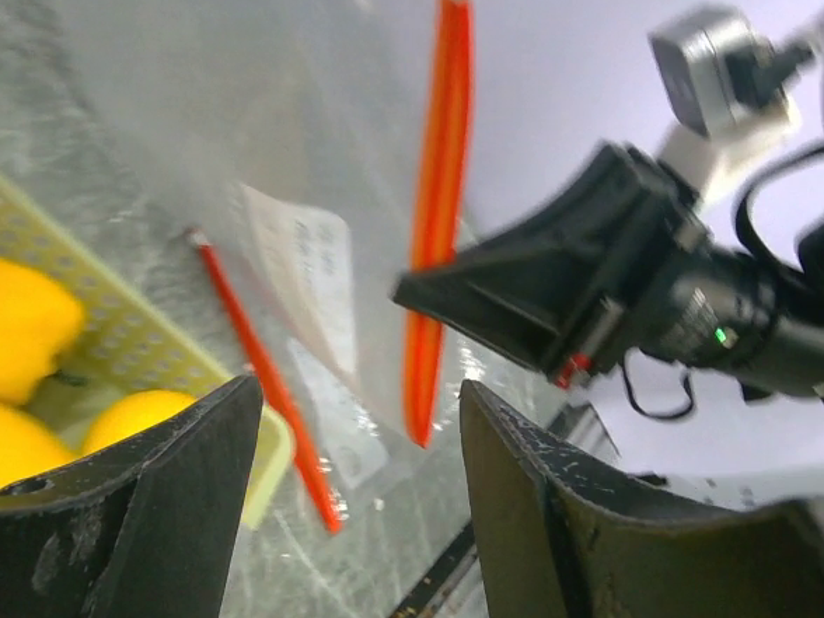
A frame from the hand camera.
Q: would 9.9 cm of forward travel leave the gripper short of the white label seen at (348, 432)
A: yes
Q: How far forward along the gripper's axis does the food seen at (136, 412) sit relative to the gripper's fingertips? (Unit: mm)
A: 64 mm
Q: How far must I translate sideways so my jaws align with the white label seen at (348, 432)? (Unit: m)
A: 0.030 m left
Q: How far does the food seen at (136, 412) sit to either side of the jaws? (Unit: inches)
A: 5.0 in left
